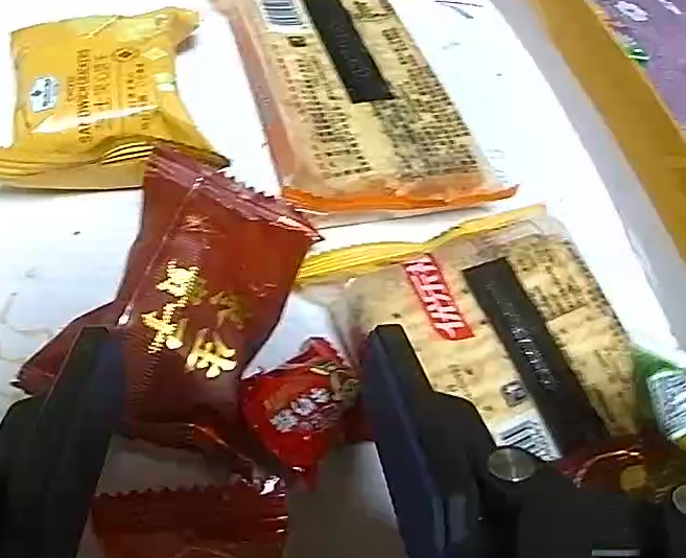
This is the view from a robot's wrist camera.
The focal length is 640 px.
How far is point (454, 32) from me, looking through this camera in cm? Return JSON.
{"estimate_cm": 25.2}

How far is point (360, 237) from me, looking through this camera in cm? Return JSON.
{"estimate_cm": 17.1}

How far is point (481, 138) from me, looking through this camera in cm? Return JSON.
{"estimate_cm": 21.5}

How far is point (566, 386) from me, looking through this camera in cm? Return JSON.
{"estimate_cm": 14.7}

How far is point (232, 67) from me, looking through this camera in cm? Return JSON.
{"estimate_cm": 20.0}

